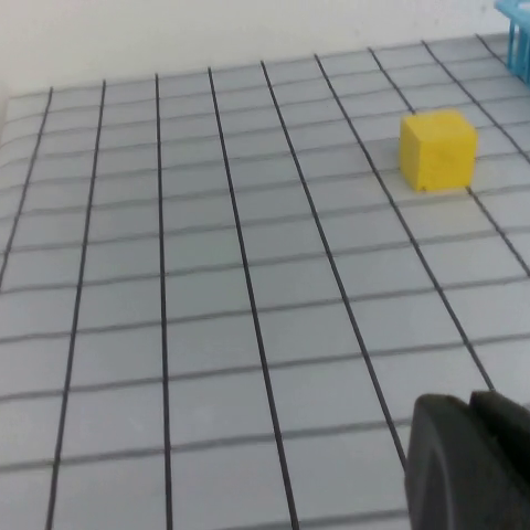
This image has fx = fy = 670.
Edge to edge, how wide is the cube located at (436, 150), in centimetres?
about 5.0 cm
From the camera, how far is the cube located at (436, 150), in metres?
about 0.431 m
